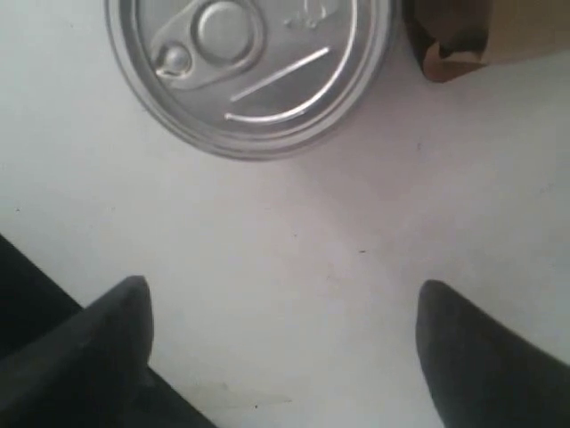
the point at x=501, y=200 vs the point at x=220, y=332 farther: The point at x=220, y=332
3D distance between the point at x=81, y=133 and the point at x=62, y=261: 8.2 centimeters
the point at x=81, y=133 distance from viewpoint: 24.8 centimeters
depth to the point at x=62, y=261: 27.2 centimeters
